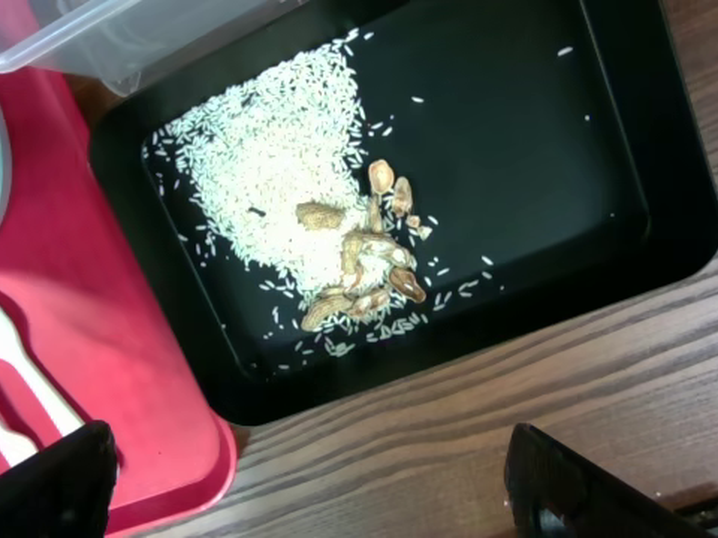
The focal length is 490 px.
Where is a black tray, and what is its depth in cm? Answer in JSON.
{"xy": [548, 148], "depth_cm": 25.4}
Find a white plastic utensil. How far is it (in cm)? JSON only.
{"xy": [9, 438], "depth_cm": 32.8}
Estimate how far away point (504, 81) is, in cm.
24.9
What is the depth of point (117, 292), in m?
0.302
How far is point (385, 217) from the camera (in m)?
0.270
